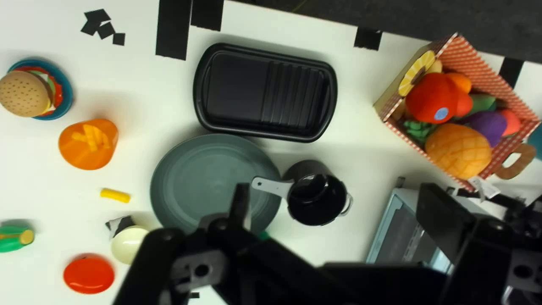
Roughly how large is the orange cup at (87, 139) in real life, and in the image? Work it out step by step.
True size ≈ 8.1 cm
Edge pixels: (86, 120), (91, 170)
Size in the image = √((91 − 86)² + (170 − 120)²) = 50 px
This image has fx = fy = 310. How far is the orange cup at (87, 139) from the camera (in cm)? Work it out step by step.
Depth = focal length × true size / size in the image = 310 × 8.1 / 50 = 50.2 cm
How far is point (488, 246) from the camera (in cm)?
9.4
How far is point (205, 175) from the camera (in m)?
0.616
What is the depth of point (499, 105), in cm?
59.4
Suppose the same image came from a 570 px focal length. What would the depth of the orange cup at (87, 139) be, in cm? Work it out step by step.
Depth = focal length × true size / size in the image = 570 × 8.1 / 50 = 92.3 cm
